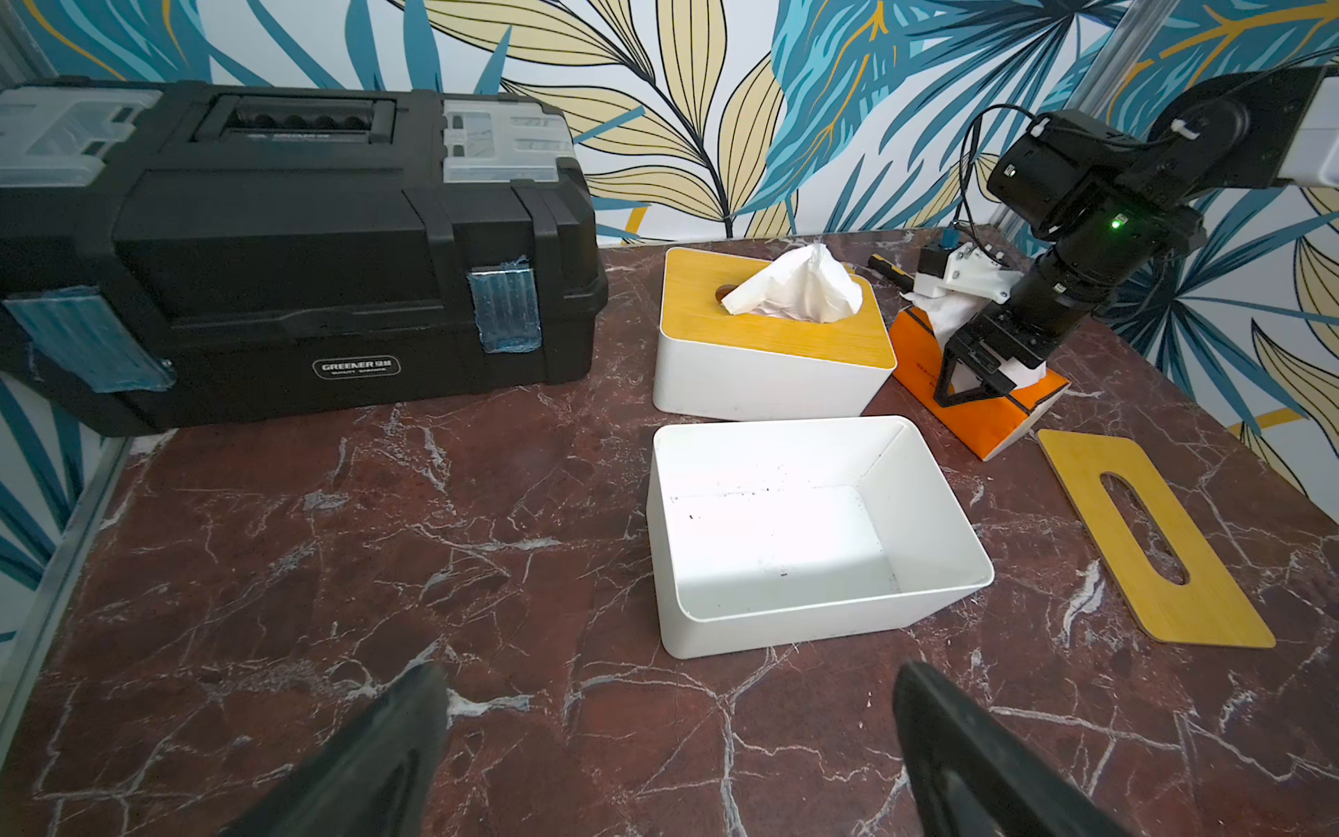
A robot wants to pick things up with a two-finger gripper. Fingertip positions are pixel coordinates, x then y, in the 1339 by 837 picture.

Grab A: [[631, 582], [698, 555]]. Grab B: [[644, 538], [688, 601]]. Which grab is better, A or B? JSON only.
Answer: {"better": "A", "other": "slips"}

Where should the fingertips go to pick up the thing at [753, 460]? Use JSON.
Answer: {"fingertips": [[886, 588], [912, 628]]}

